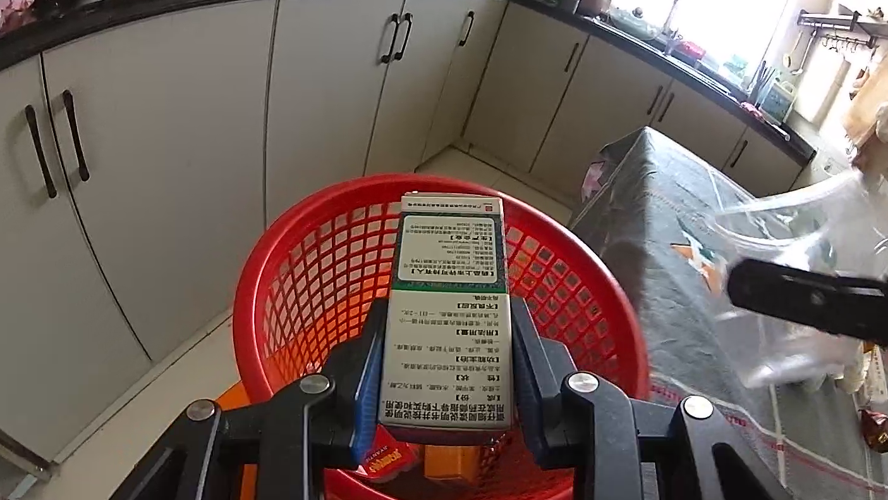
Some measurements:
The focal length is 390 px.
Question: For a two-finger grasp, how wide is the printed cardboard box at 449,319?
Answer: 3.4cm

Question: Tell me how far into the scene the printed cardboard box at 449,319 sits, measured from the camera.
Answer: 10.3cm

